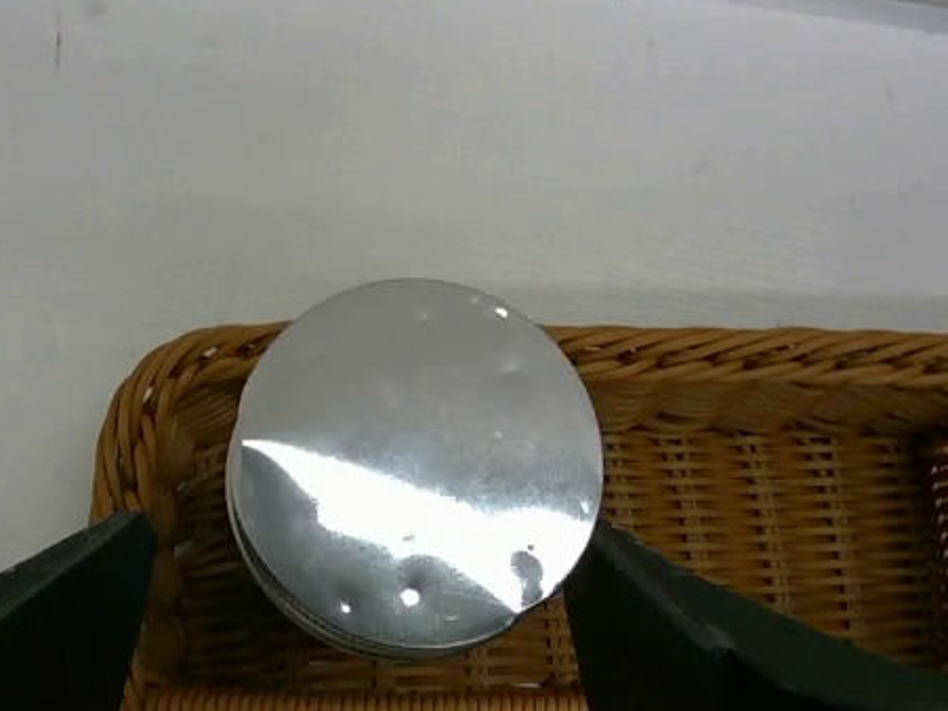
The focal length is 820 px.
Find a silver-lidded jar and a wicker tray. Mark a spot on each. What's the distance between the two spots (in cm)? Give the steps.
Silver-lidded jar: pixel (415, 476), depth: about 12.4 cm
Wicker tray: pixel (867, 482), depth: about 28.1 cm
Difference across the image: about 16.4 cm
Depth difference = 28.1 - 12.4 = 15.7 cm
Distance = sqrt(difference across the image^2 + depth difference^2) = sqrt(16.4^2 + 15.7^2) = 22.7 cm
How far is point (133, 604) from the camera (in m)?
0.146
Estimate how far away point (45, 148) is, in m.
0.307
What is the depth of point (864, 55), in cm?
33.7
